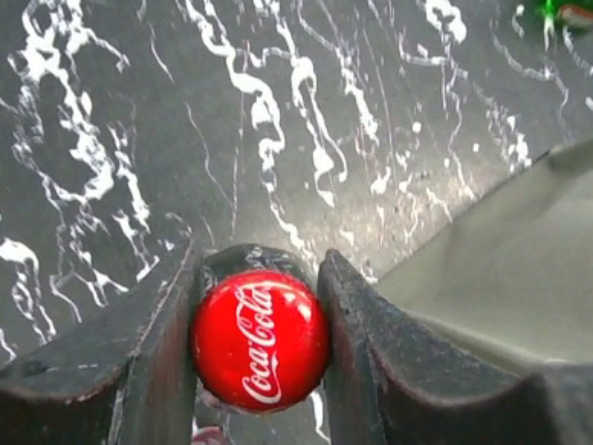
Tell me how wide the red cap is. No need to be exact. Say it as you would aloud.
nineteen millimetres
